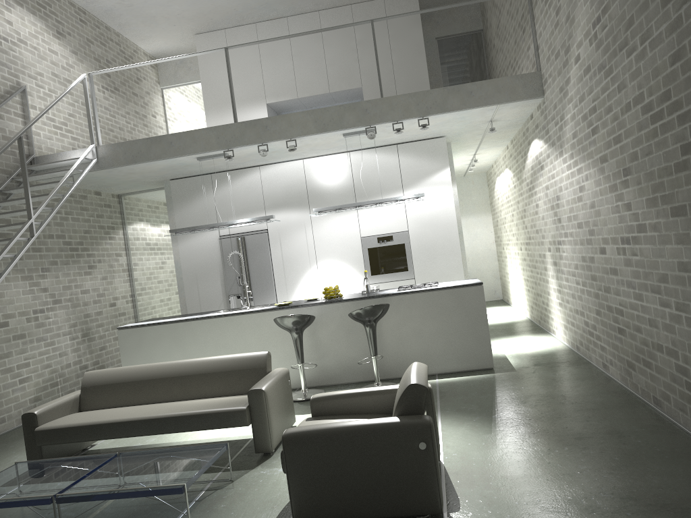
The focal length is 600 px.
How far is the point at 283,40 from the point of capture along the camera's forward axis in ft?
36.2

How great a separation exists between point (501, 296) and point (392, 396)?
10.6m

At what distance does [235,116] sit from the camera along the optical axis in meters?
7.44

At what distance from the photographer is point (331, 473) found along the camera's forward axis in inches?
127

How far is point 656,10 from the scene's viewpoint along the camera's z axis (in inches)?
143

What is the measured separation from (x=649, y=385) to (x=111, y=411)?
14.5ft

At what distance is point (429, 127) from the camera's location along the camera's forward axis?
7.82m

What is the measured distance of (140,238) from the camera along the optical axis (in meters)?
9.93

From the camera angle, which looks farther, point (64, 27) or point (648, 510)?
point (64, 27)

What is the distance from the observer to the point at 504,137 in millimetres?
9387

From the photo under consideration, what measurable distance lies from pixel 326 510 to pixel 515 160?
7.49m

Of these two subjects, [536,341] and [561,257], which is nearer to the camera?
[561,257]

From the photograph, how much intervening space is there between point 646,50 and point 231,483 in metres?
3.99

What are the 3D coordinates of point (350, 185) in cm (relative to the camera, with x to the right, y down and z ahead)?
(7, -108, 877)

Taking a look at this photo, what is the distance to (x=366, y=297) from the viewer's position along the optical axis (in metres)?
6.86

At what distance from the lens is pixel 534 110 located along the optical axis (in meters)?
7.61

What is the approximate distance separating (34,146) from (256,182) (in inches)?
117

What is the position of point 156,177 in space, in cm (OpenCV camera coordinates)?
(-280, -120, 886)

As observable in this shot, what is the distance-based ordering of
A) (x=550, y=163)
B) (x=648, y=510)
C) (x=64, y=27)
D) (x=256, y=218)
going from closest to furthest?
(x=648, y=510)
(x=550, y=163)
(x=256, y=218)
(x=64, y=27)

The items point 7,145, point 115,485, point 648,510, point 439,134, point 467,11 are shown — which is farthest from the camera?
point 467,11

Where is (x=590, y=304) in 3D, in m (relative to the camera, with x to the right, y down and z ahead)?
(2.50, 0.47, 6.11)

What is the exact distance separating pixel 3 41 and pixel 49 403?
501cm
